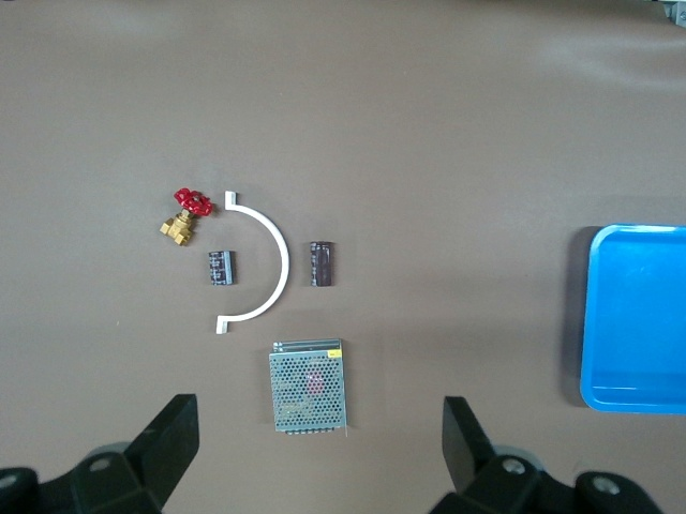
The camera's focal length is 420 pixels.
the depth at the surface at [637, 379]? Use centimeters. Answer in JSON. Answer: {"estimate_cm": 60.3}
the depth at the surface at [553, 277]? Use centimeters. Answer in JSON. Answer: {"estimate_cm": 59.8}
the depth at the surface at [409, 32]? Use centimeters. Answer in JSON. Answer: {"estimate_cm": 57.7}
